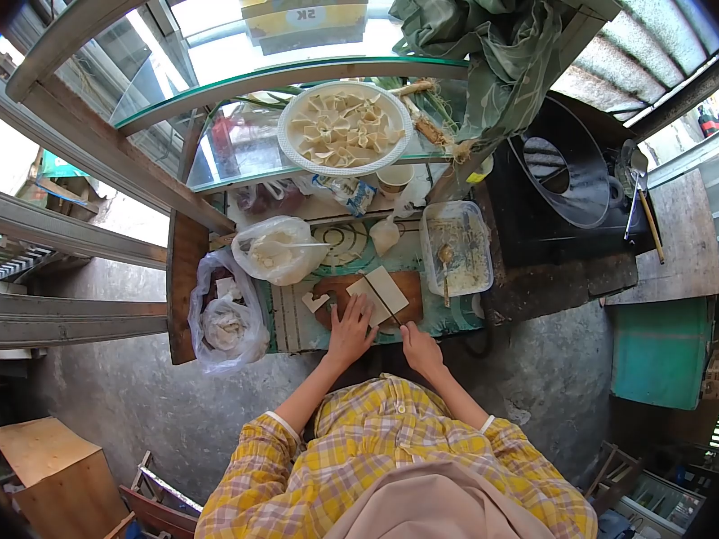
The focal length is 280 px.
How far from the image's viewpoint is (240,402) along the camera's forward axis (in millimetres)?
1262

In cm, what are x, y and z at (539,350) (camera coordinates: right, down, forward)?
(114.3, 52.0, 142.8)

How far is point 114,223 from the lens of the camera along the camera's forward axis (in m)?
1.292

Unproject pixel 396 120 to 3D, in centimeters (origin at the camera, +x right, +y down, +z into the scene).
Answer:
(6.1, -24.6, 40.5)

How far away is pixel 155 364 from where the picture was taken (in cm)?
124.4

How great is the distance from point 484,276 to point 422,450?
418 millimetres

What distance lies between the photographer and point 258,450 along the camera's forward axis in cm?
28.4

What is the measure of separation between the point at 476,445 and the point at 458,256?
0.456m

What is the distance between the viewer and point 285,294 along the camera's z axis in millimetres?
591

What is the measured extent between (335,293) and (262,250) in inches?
7.09

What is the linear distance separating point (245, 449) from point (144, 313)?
12.55 inches

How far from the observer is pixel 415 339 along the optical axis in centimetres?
51.7

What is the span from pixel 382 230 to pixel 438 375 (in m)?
0.322

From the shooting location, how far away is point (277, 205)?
21.50 inches

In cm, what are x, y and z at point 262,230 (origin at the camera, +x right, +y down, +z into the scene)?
(-16.5, -6.6, 45.0)

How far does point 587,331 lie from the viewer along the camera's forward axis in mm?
1488

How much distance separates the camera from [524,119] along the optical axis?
179mm

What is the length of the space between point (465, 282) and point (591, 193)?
45.4cm
